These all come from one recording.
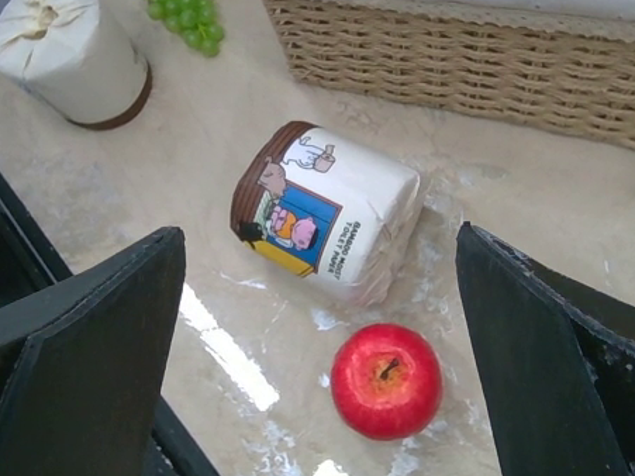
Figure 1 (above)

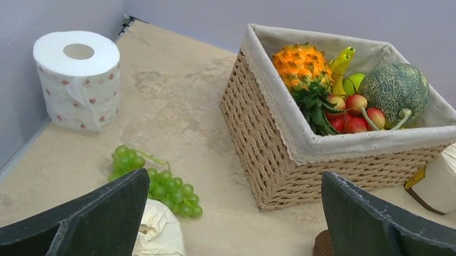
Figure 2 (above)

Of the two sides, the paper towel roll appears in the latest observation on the left.
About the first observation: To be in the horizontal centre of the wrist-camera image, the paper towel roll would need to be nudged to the right.
